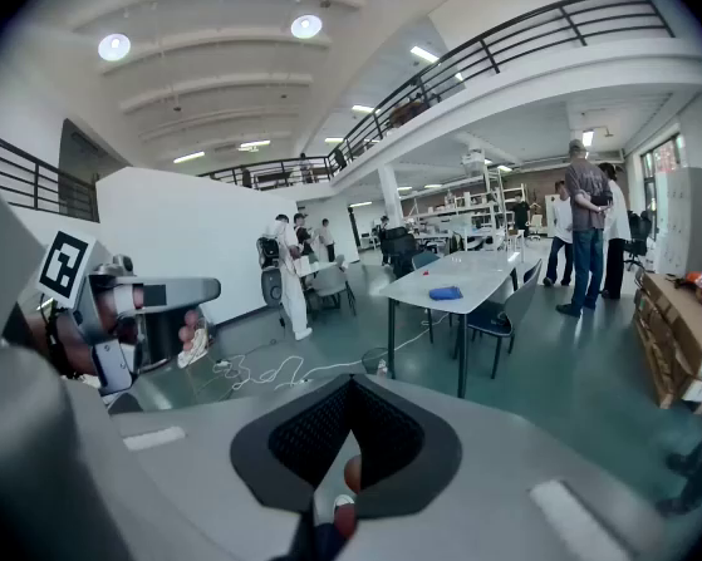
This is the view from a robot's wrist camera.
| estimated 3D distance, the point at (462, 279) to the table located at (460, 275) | 0.08 m |
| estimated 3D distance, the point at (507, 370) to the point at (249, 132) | 9.18 m |
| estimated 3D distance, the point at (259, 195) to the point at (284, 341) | 2.81 m |
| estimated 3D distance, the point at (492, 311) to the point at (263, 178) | 5.81 m |
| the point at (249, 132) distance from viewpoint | 5.65 m |
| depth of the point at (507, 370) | 1.05 m |
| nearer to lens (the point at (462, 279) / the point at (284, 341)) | the point at (462, 279) |
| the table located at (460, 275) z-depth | 1.13 m |
